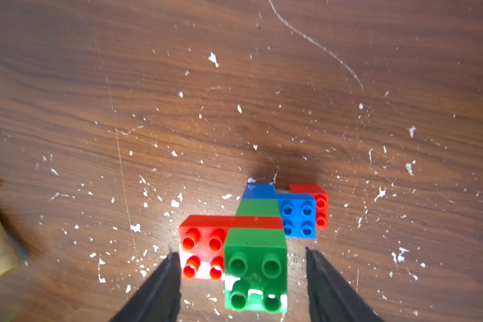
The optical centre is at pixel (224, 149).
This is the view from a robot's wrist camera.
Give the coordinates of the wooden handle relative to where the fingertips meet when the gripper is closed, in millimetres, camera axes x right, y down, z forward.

(-293, 81, 152)

